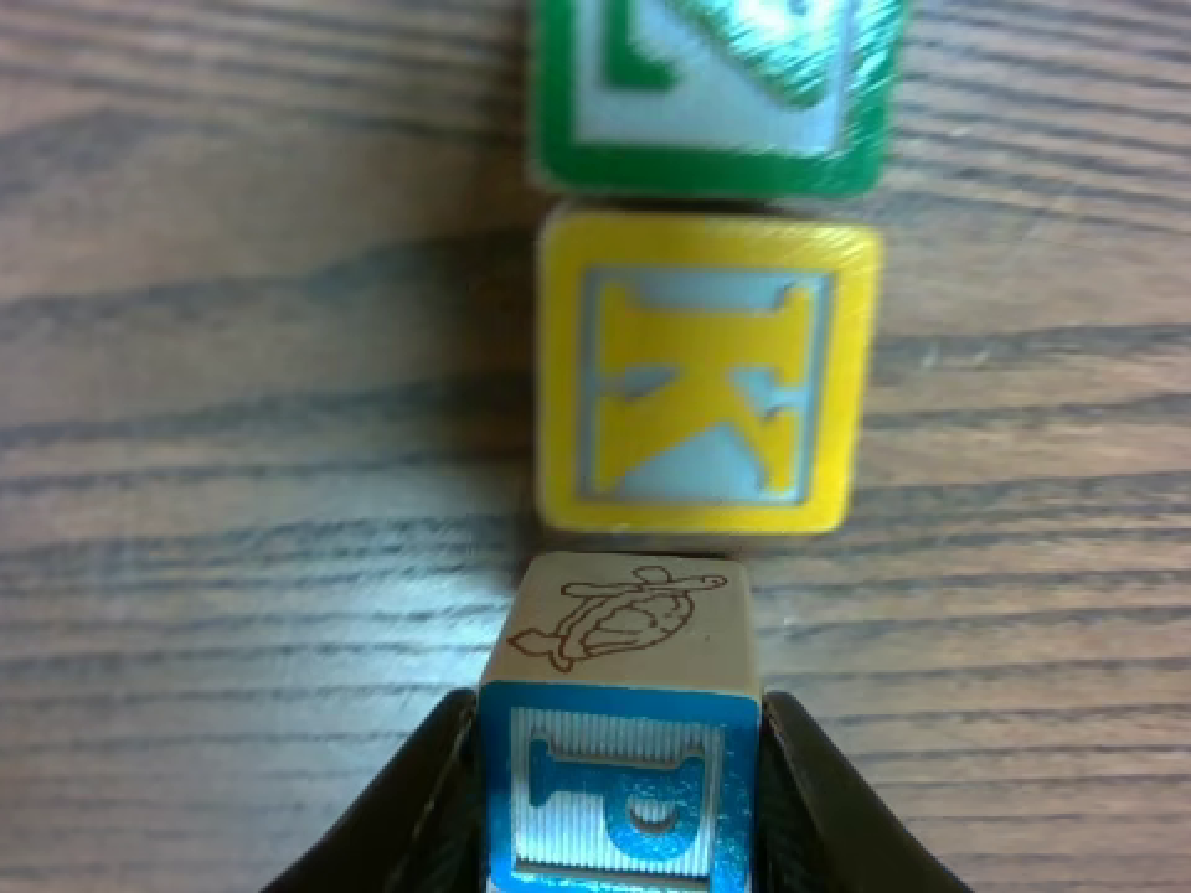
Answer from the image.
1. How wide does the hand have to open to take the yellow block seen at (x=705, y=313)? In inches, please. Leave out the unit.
1.2
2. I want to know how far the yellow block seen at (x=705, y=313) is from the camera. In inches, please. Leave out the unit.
2.8
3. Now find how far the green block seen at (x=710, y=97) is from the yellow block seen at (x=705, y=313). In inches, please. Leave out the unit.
0.7
